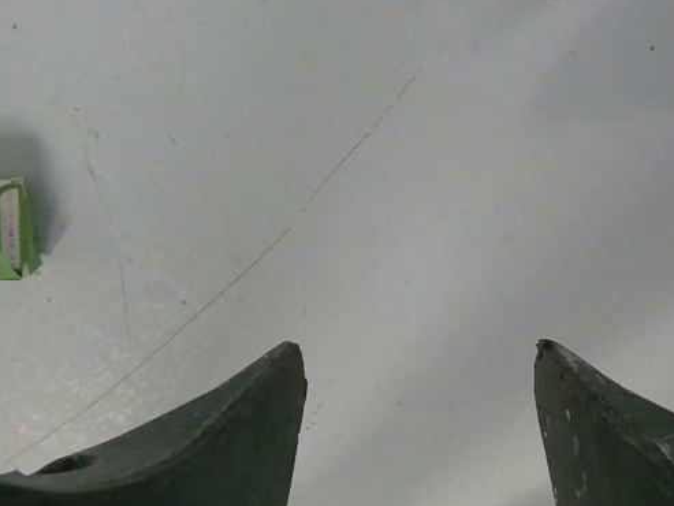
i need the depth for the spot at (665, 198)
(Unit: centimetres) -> 21.0
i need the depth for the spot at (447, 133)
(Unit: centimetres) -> 20.9
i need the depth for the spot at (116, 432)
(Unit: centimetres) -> 28.1
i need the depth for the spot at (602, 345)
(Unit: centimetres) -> 23.9
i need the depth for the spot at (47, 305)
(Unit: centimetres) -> 25.4
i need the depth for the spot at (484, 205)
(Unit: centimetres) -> 21.8
